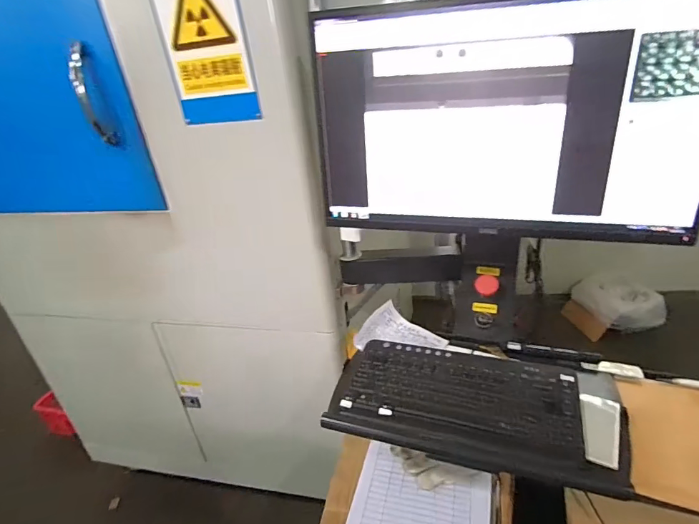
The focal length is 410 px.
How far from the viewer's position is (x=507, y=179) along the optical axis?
619mm

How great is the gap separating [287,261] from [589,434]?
99.9cm

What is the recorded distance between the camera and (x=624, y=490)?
45.0cm

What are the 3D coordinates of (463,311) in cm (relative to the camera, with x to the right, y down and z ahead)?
(20.7, 8.9, 74.1)

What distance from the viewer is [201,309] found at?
1.182 m

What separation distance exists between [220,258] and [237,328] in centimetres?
23.4

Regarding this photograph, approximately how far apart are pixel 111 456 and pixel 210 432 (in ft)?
1.632

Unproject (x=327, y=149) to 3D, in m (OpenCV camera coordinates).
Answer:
(-0.035, -0.181, 0.673)

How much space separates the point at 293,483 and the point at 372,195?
1.157 meters

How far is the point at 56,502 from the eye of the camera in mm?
1493

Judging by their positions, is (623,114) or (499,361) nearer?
(623,114)

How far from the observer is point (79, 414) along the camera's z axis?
1.429 metres

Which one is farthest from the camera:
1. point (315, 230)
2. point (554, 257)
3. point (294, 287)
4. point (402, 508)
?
point (554, 257)

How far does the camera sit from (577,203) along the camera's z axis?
0.586 metres

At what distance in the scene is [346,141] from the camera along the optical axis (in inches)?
25.87

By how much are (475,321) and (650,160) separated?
13.64 inches

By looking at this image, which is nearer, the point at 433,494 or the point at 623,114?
the point at 623,114

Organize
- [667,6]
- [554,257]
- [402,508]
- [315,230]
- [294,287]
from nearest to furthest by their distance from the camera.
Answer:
1. [667,6]
2. [402,508]
3. [315,230]
4. [294,287]
5. [554,257]

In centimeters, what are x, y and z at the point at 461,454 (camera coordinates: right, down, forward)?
(14.5, 24.7, 52.4)

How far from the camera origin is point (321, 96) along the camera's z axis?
64.1cm

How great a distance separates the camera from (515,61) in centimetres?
54.4

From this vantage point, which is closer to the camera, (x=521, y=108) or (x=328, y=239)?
(x=521, y=108)

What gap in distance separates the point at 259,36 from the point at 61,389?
4.261 ft
